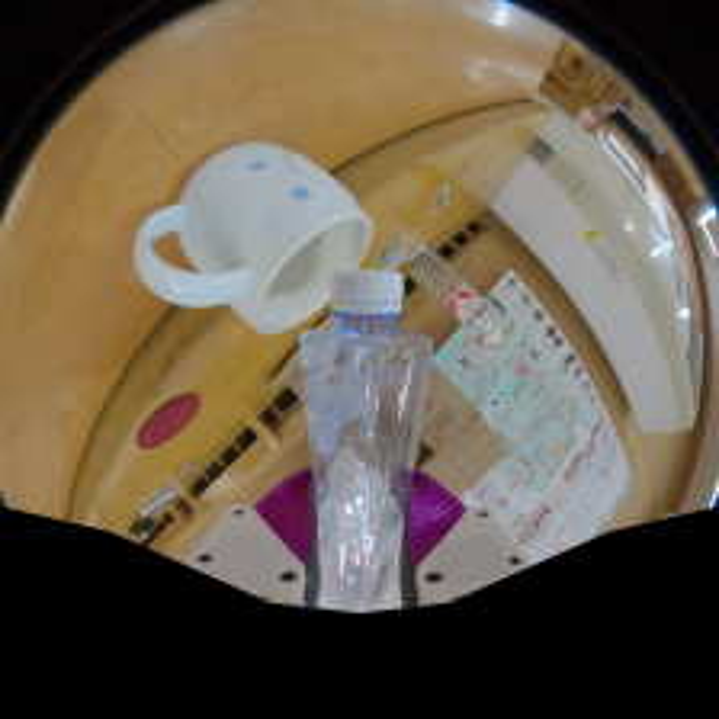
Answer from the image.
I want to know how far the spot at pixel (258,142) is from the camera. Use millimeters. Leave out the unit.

122

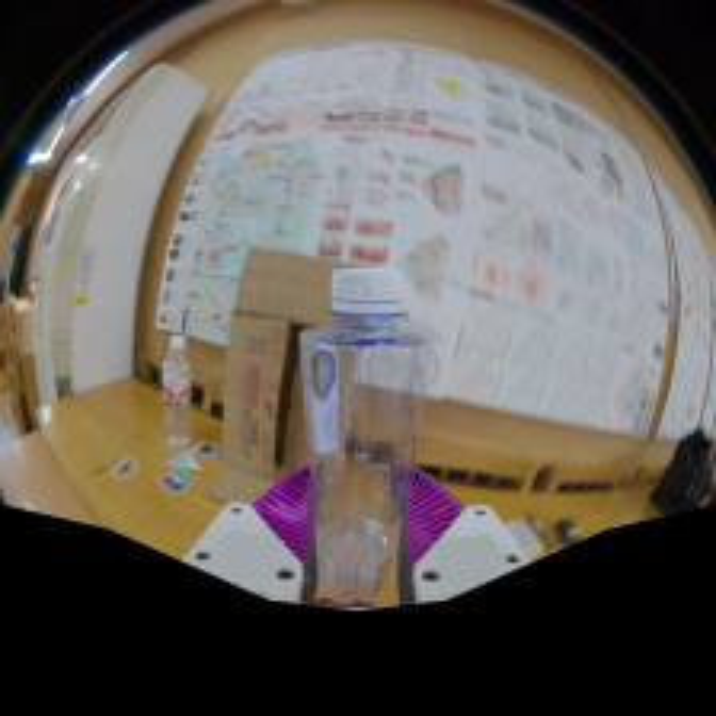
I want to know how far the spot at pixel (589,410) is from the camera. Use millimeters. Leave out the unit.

536

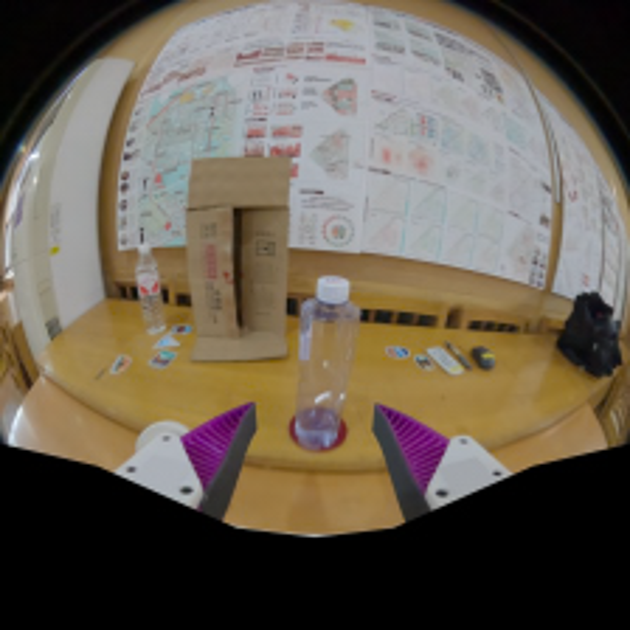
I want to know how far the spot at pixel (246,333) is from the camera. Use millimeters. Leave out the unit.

575

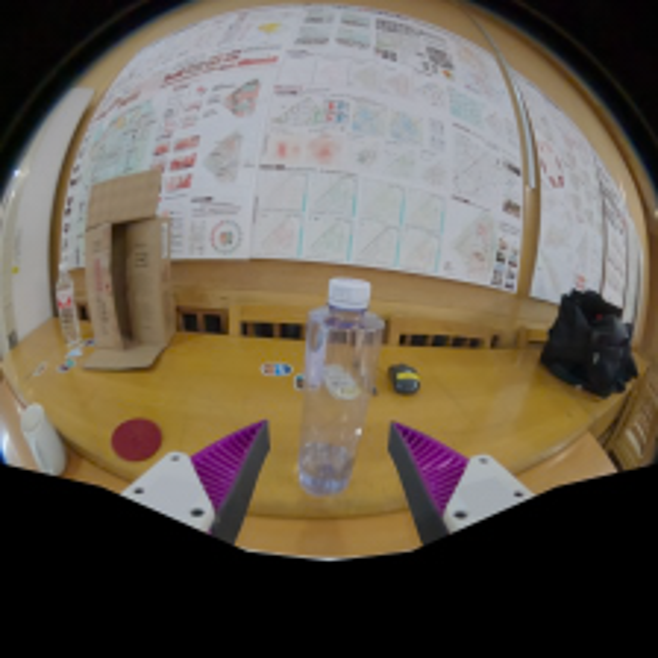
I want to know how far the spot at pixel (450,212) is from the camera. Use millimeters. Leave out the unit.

598

